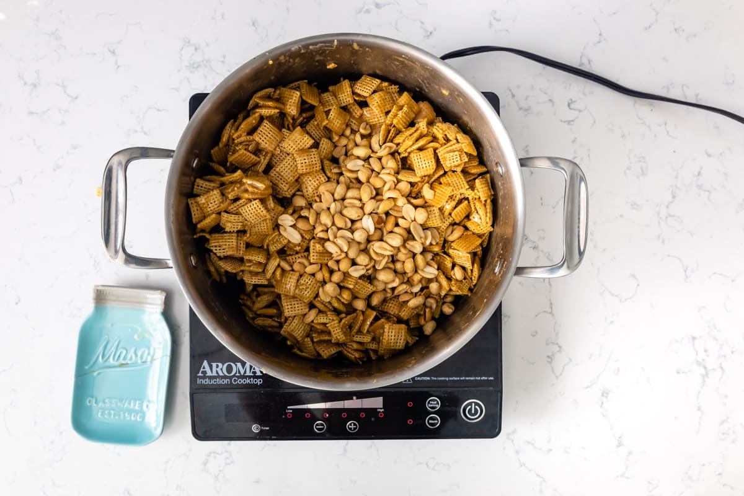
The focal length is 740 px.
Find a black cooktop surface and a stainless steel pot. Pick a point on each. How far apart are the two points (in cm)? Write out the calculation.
Black cooktop surface: pixel (346, 413), depth ≈ 69.9 cm
Stainless steel pot: pixel (336, 67), depth ≈ 66.4 cm
Gap across the image ≈ 32.0 cm
Depth gap = 69.9 - 66.4 = 3.5 cm
Total distance = √(gap across the image² + depth gap²) = √(32.0² + 3.5²) = 32.2 cm
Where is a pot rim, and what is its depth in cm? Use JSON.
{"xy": [475, 321], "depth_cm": 61.0}
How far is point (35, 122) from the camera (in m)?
0.764
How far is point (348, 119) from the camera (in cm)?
68.2
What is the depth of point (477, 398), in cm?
70.1
